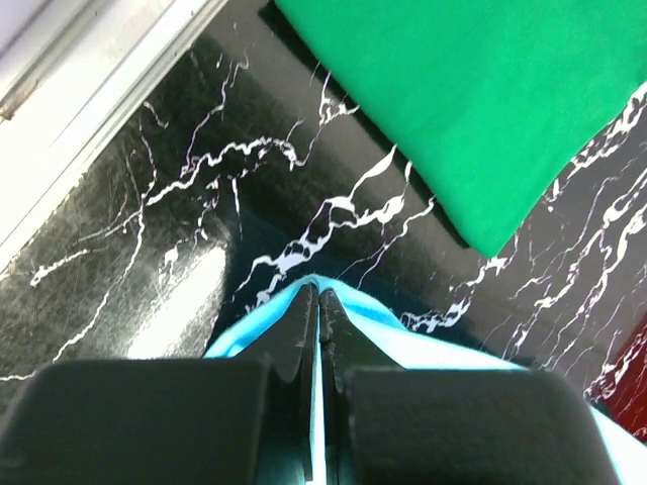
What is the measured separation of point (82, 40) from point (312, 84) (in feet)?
0.342

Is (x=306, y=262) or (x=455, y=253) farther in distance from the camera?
(x=455, y=253)

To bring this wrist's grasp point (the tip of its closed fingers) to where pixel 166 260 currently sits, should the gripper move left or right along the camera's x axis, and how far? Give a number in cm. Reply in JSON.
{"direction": "left", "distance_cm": 7.8}

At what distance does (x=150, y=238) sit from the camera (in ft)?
0.631

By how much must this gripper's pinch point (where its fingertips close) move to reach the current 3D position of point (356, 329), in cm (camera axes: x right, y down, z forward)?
(1.0, 0.2, -4.9)

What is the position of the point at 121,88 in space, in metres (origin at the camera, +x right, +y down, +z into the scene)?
(-0.089, -0.069, 0.171)

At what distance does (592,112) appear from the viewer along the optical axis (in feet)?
0.915

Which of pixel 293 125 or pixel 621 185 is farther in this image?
pixel 621 185

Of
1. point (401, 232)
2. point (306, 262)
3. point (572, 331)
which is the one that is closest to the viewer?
point (306, 262)

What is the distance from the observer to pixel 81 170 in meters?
0.172

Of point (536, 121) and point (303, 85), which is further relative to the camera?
point (536, 121)

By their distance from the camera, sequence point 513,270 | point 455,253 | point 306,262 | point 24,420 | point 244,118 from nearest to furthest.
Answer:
point 24,420 → point 244,118 → point 306,262 → point 455,253 → point 513,270

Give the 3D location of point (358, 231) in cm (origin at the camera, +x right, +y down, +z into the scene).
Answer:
(2.0, -0.9, 24.3)

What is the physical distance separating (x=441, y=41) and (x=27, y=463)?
0.242m

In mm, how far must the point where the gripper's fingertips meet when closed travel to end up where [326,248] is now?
88

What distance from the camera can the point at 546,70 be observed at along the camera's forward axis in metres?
0.251

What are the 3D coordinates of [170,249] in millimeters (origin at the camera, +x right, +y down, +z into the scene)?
(-78, 1, 198)

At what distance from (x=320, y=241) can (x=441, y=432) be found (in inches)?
7.98

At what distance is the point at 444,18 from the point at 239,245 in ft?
0.543

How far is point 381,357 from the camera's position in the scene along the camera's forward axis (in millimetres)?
85

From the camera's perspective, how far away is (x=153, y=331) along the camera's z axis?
20.5 cm

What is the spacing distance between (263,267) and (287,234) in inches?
0.89

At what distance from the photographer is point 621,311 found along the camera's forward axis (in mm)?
405

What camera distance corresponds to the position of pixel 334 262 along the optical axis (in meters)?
0.241

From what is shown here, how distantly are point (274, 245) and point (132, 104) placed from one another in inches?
3.82

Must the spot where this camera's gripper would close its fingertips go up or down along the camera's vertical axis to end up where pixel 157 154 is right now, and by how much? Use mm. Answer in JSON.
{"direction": "up", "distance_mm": 62}

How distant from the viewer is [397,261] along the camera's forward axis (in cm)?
26.2
